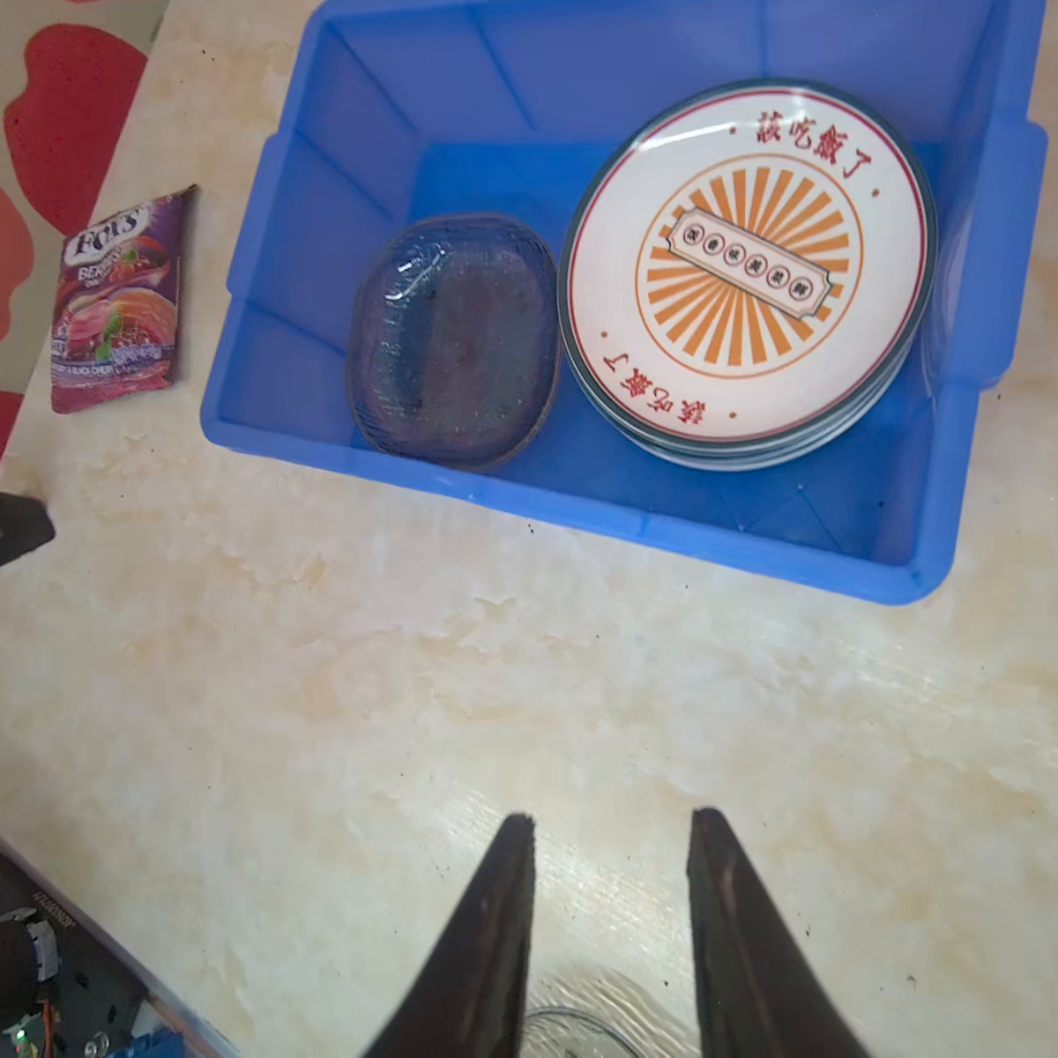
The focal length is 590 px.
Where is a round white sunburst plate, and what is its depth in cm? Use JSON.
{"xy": [749, 248], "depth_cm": 29.8}
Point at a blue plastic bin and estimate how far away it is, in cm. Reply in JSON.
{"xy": [455, 108], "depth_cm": 37.5}
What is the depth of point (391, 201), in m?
0.400
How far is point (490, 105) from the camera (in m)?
0.365
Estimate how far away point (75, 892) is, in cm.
42.3
